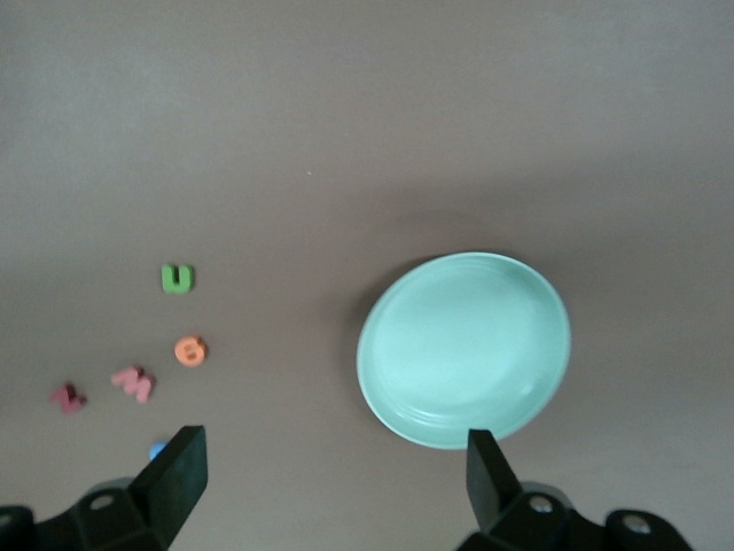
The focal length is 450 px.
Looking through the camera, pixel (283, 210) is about 0.379 m away.
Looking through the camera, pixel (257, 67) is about 0.344 m away.
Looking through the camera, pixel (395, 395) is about 0.431 m away.
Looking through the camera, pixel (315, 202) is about 0.379 m away.
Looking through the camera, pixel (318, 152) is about 0.366 m away.
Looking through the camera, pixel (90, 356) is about 0.404 m away.
